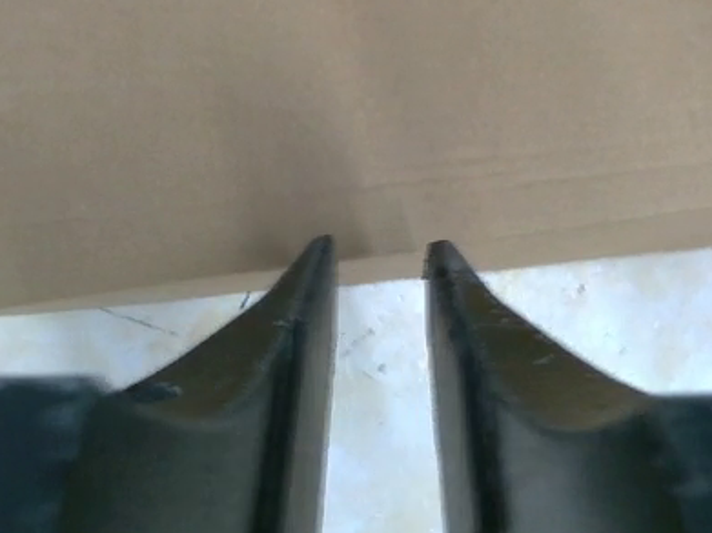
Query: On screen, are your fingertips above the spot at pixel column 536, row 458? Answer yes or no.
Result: Yes
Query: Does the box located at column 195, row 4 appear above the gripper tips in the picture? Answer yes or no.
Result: Yes
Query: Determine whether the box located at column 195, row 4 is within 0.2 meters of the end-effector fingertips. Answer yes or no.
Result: Yes
